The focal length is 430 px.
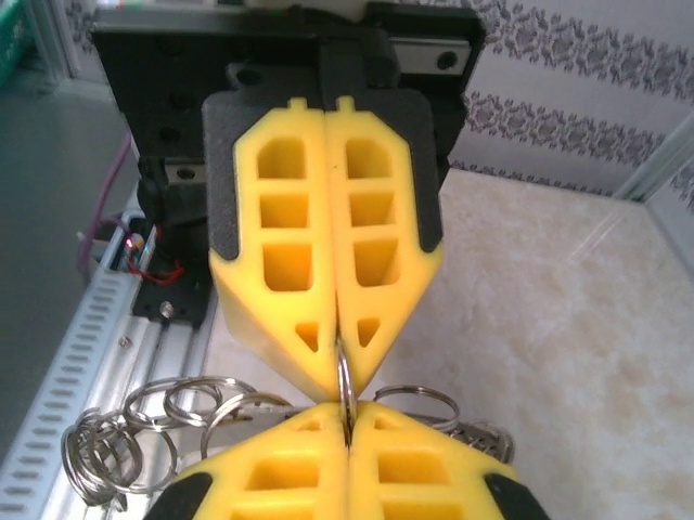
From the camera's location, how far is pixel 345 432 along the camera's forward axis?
3.06 inches

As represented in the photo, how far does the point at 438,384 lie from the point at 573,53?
0.541 m

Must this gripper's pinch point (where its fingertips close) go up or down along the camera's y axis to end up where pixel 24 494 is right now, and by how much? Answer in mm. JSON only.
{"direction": "down", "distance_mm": 136}

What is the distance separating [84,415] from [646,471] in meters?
0.549

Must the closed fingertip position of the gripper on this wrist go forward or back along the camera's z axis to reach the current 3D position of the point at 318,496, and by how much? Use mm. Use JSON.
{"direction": "back", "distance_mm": 34}

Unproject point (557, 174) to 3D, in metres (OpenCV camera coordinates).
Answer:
(0.406, -0.173, 0.818)

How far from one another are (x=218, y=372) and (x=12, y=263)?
24.0 cm

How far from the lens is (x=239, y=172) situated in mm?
91

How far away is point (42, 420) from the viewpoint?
347 mm

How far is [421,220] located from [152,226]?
0.473 m

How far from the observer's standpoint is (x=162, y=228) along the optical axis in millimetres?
409

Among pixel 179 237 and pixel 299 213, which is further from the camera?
pixel 179 237

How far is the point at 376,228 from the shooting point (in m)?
0.095

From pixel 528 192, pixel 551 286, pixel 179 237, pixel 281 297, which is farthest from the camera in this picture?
pixel 528 192

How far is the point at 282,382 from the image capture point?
0.415 m

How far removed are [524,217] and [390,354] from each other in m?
0.360

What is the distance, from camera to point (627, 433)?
46.8 centimetres

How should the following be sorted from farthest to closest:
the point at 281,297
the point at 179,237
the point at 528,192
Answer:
1. the point at 528,192
2. the point at 179,237
3. the point at 281,297

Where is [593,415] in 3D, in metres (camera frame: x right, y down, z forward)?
(0.276, 0.169, 0.473)

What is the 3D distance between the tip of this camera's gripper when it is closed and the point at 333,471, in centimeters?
2.9

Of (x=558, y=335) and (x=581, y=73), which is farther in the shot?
(x=581, y=73)

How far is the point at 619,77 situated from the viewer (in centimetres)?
66.8

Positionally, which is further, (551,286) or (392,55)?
(551,286)

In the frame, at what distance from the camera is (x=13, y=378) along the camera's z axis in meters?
0.362

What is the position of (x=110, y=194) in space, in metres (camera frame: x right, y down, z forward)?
(-0.288, -0.085, 0.515)

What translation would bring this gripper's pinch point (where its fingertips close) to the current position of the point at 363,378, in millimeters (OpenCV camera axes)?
(3, -12, -5)
